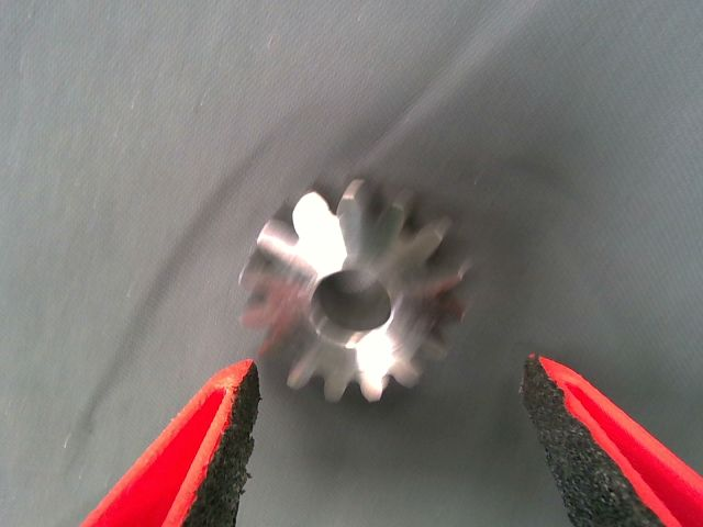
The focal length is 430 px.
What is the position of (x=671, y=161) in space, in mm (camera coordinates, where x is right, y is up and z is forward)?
(72, 25, 94)

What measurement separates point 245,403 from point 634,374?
10.1 cm

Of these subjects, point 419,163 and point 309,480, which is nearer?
point 419,163

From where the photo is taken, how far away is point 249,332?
108 mm

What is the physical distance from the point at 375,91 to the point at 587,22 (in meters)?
0.04

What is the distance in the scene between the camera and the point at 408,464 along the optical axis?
0.407 ft

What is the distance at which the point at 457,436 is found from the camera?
121 mm

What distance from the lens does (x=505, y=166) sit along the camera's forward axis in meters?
0.09

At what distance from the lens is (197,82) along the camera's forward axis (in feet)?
0.29

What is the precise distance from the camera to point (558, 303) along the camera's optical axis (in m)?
0.10

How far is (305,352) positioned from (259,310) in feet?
0.05

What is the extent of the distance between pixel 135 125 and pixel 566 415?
10.6 centimetres

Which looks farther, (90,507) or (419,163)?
(90,507)

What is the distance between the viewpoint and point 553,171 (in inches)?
3.73

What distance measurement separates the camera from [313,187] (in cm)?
9.5

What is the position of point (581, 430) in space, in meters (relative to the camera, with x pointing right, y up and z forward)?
(0.040, -0.028, 0.074)

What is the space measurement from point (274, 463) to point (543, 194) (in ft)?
0.34

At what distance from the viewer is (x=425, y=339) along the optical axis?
0.10 m

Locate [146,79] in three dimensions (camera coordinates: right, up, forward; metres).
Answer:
(-0.044, 0.041, 0.089)

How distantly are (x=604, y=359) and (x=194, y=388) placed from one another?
11.0 cm
